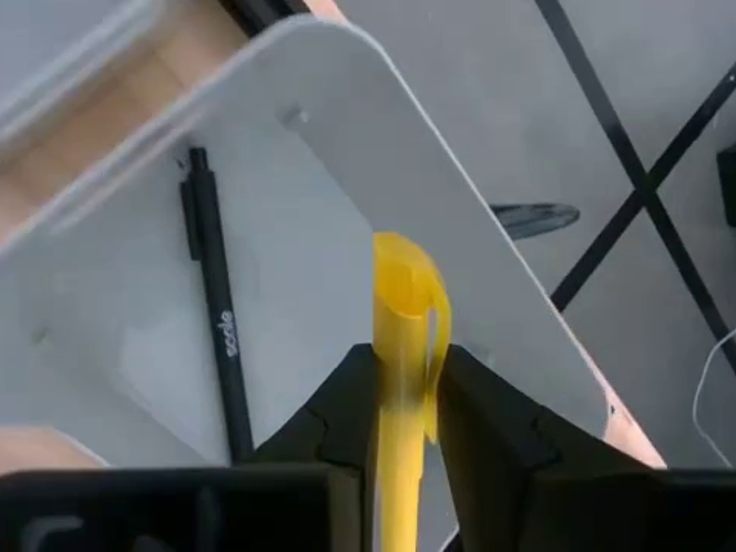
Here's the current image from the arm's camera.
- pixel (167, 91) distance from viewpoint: 19 cm
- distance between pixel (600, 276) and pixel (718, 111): 74 cm
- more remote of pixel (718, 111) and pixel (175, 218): pixel (718, 111)
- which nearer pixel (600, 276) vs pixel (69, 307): pixel (69, 307)
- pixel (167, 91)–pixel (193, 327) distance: 9 cm
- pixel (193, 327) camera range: 20 cm
